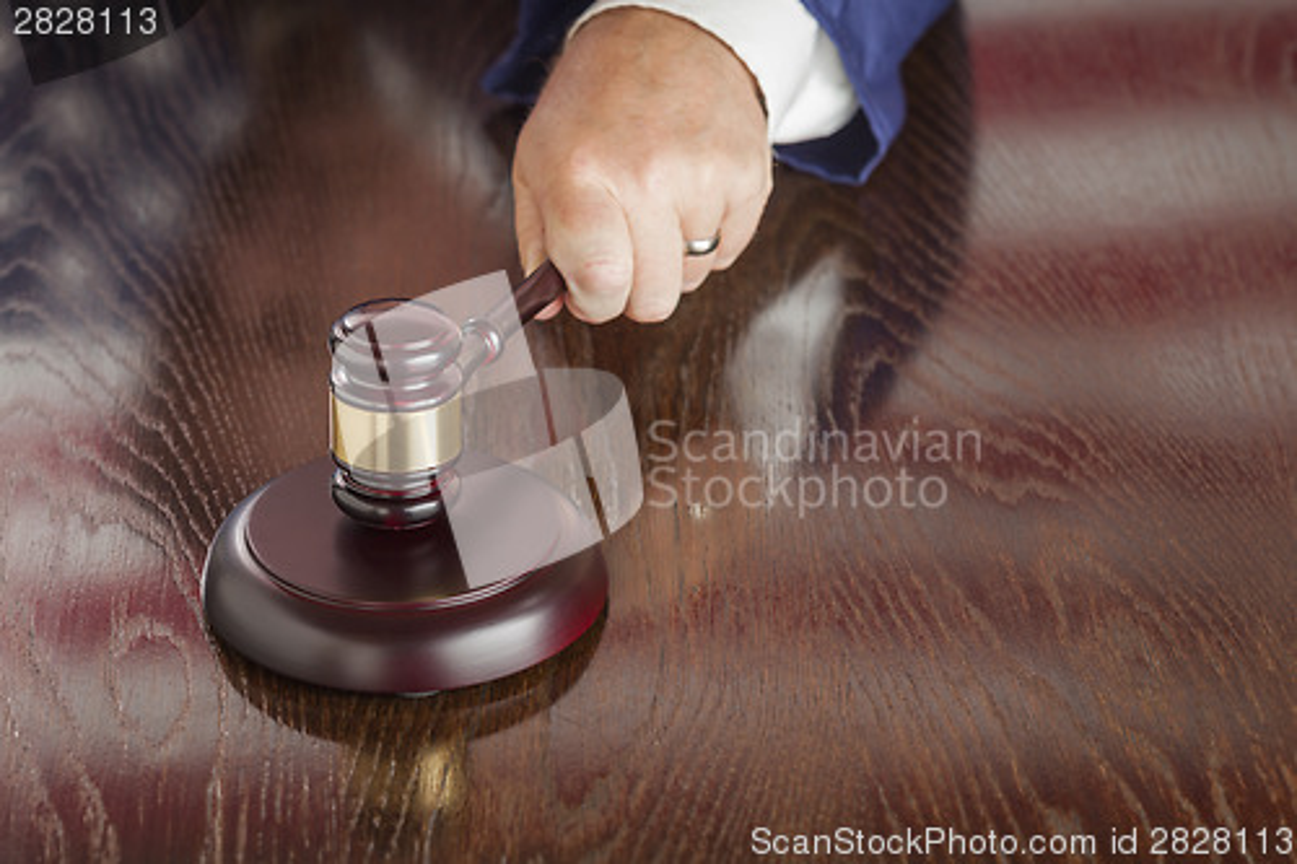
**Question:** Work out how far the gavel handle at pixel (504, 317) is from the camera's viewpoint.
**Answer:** 69.2 cm

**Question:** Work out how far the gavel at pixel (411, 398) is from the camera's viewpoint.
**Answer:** 64.6 cm

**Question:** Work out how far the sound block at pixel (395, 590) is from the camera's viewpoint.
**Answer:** 64.2 cm

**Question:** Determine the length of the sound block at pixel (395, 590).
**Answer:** 10.7 cm

